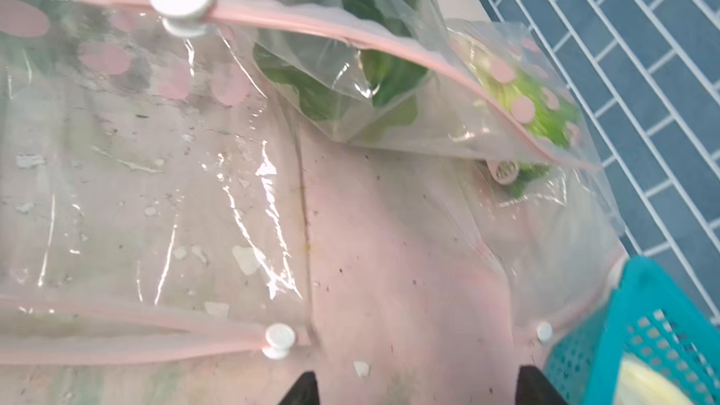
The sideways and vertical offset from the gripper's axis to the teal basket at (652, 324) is 19.0 centimetres to the right and 12.9 centimetres down.
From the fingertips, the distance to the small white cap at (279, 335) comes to 14.9 centimetres.
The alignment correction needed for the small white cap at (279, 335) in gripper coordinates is 8.2 centimetres to the left and 8.6 centimetres down.
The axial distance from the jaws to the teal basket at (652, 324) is 14.0 centimetres.
